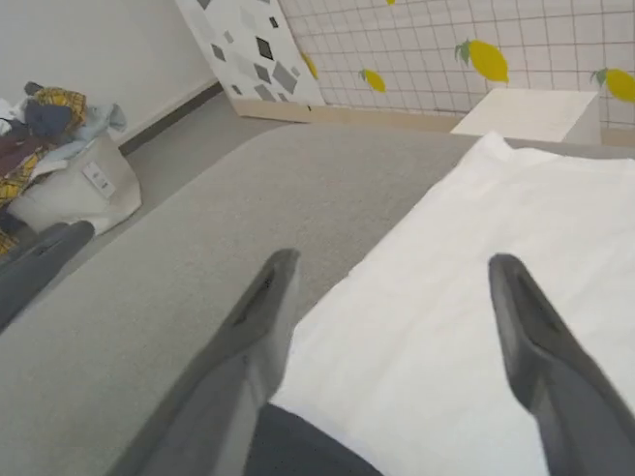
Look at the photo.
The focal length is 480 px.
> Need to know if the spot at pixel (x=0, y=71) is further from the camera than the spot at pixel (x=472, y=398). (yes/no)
yes
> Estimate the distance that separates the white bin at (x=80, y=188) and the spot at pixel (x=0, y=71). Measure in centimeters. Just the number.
51.8
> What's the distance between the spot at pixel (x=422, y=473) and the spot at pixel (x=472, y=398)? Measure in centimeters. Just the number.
4.3
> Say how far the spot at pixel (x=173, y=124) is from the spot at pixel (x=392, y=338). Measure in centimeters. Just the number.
200.5
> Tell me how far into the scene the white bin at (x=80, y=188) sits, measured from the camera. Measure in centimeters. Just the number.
145.3
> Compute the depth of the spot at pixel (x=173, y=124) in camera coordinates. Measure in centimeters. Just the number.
209.3
